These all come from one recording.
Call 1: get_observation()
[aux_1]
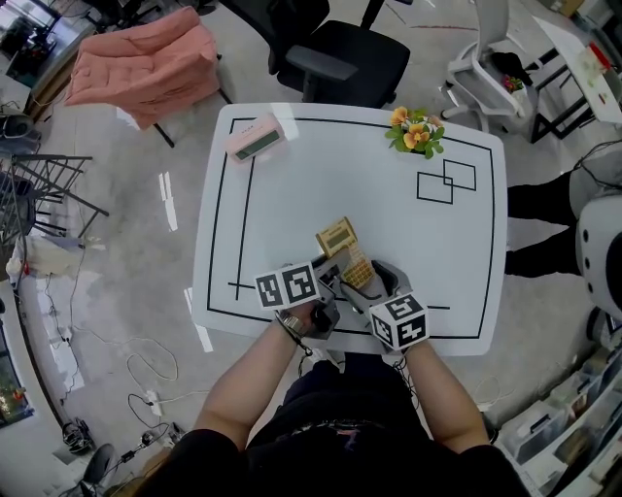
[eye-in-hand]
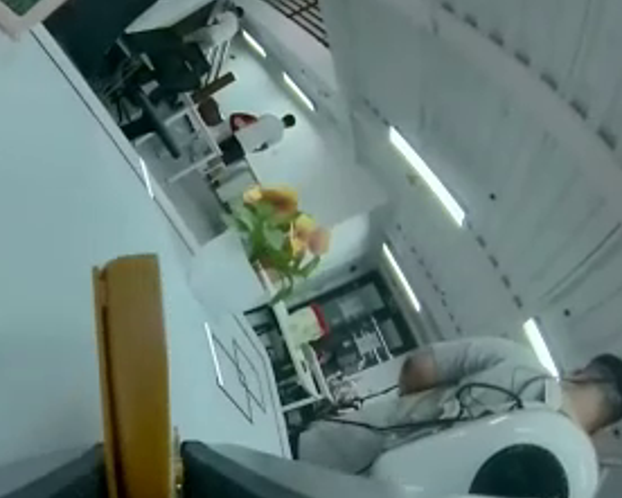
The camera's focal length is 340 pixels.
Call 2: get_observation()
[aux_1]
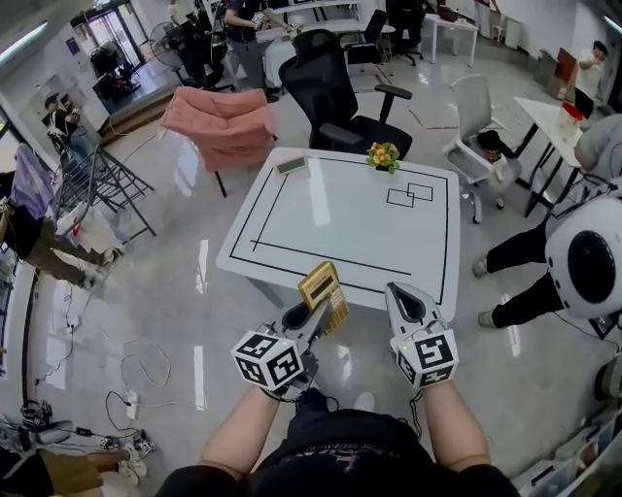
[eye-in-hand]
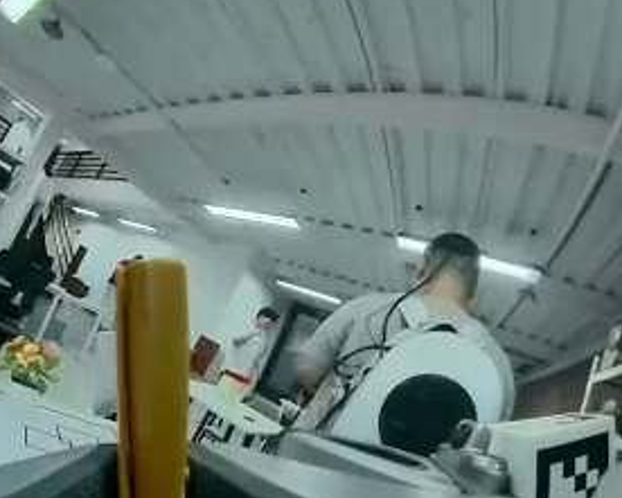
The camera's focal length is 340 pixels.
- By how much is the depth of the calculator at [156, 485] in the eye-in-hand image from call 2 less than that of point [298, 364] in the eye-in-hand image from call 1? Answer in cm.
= 168
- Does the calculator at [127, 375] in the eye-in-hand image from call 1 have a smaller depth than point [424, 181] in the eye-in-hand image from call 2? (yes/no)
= Yes
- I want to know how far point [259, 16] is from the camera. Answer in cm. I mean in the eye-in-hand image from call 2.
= 201
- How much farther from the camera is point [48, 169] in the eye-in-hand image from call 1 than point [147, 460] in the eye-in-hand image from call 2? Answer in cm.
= 9
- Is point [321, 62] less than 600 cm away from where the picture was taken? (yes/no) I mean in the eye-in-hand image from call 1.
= Yes
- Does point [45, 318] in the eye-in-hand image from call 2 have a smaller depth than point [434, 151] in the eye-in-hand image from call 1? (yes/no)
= Yes
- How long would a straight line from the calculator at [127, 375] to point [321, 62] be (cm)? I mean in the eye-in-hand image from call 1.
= 526
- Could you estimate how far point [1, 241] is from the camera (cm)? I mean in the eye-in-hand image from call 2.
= 254
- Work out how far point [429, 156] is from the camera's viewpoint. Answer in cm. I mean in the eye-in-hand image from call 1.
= 419
